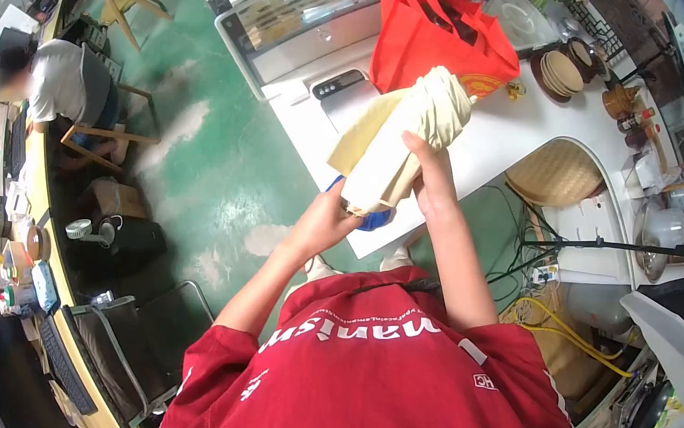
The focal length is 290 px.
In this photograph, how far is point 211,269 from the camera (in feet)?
4.173

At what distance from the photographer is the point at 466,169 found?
0.638m

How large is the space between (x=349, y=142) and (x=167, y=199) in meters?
1.343

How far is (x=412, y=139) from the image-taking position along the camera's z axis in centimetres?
31.4

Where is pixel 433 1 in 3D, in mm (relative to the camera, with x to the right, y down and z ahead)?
(202, -436, 446)

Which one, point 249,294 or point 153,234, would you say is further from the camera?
point 153,234

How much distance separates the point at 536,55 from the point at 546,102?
14.8 centimetres

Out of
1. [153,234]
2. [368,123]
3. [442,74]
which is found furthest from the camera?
[153,234]

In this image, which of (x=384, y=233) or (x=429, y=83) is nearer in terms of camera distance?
(x=429, y=83)

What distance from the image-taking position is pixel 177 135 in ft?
4.379

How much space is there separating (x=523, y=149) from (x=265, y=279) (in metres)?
0.728

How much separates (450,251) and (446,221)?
4.0cm

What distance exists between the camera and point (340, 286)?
476 mm

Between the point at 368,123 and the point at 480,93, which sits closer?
the point at 368,123

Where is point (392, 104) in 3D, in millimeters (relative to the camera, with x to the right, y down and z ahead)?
(66, -137, 338)

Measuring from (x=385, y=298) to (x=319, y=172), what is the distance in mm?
324

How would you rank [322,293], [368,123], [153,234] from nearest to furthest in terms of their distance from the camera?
[368,123]
[322,293]
[153,234]

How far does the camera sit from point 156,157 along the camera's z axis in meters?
1.333

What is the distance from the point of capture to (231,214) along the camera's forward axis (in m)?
1.318

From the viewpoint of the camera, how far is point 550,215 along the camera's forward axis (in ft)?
3.717

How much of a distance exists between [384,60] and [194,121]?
1206 mm

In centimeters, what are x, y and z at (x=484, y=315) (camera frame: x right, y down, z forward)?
(19.5, 13.2, 33.1)

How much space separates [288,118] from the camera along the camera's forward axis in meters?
0.635
